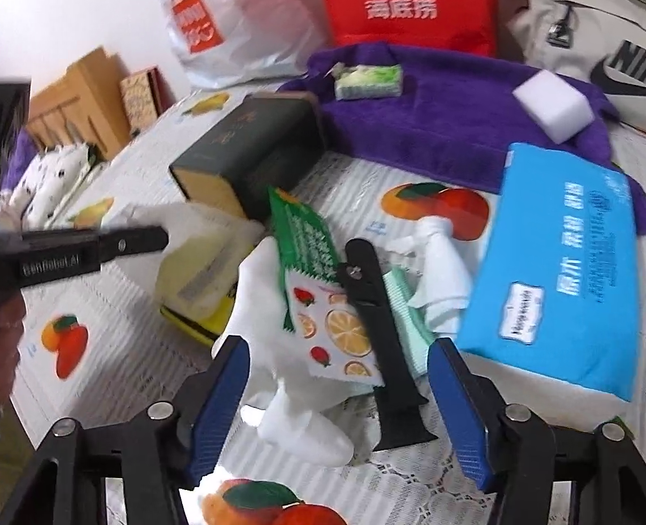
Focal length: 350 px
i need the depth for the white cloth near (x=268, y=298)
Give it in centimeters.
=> Depth: 15.8 cm.
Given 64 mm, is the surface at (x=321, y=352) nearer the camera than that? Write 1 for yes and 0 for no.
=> 0
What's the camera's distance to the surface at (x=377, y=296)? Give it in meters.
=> I'd say 0.199 m.
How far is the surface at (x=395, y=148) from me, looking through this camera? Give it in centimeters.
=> Depth: 27.4 cm.
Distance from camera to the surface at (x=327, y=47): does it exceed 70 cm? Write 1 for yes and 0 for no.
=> 0
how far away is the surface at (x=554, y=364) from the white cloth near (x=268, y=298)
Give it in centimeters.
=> Just about 12.6 cm.
